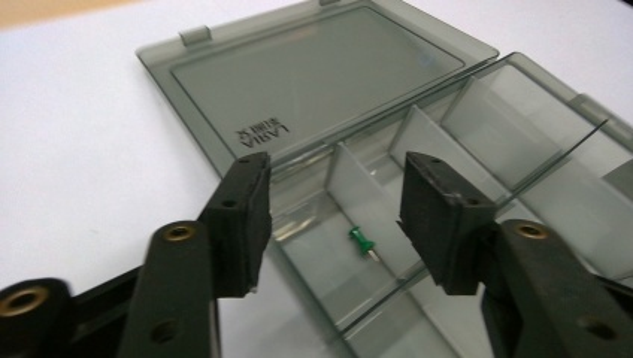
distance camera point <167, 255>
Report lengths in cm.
approx. 6.5 cm
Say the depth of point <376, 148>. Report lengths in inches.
approx. 7.8 in
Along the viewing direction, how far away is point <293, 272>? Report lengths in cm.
approx. 14.6 cm
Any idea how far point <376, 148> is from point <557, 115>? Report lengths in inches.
approx. 4.3 in
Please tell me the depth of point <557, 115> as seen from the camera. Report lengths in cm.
approx. 19.2 cm
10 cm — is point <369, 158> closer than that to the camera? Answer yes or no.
no
